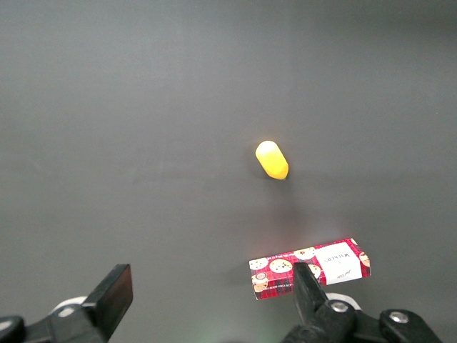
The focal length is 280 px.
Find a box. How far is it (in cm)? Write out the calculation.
Position in the image: (335, 262)
Edge pixels: (252, 280), (366, 255)
Span in the image = sqrt((366 - 252)^2 + (280 - 255)^2) = 117 px
Actual span ≈ 25.4 cm
Distance from the camera = focal length * actual span / span in the image = 280 * 25.4 / 117 = 60.8 cm
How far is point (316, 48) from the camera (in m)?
0.53
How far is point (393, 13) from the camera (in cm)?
51.9
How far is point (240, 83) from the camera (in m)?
0.54
